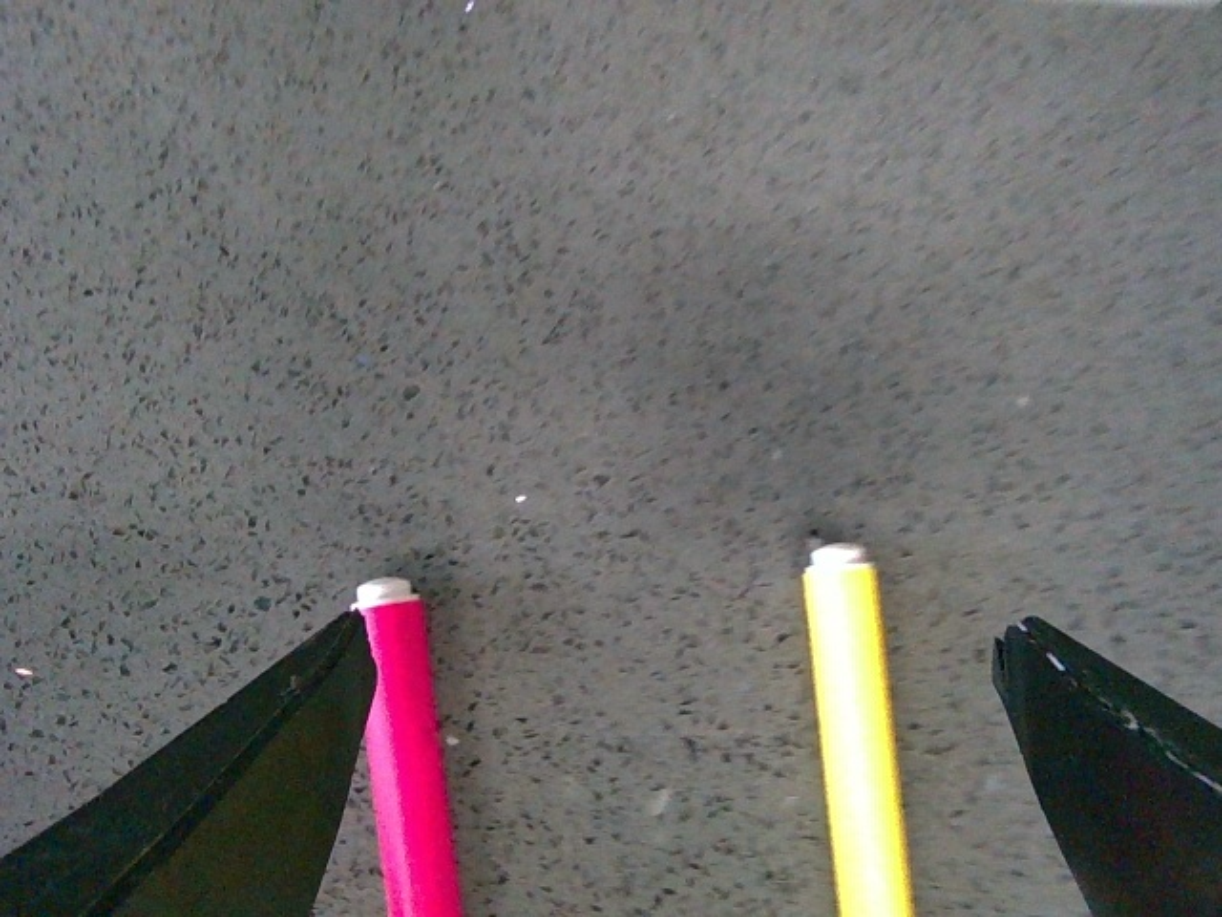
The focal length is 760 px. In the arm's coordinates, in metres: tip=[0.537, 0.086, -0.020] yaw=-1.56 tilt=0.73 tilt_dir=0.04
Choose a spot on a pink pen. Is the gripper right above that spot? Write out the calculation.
Pink pen: at (401, 730)
Going straight down, the gripper lands at: (651, 635)
Offset right in the picture ≈ -0.050 m
Offset up in the picture ≈ -0.019 m
Picture right, in the arm's axes = (cos(yaw), sin(yaw)) = (cos(-1.56), sin(-1.56)) = (0.011, -1.000)
Picture up, in the arm's axes = (-sin(yaw), cos(yaw)) = (1.000, 0.011)
Move = offset right × picture right + offset up × picture up = -0.050 × (0.011, -1.000) + (-0.019) × (1.000, 0.011) = (-0.020, 0.050) m
Goal = tip + move = (0.537, 0.086) + (-0.020, 0.050) = (0.517, 0.136) m
Distance to move = √((-0.020)² + 0.050²) = 0.054 m
Lined up (within 0.02 m)? 0.054 ≥ 0.02, so no
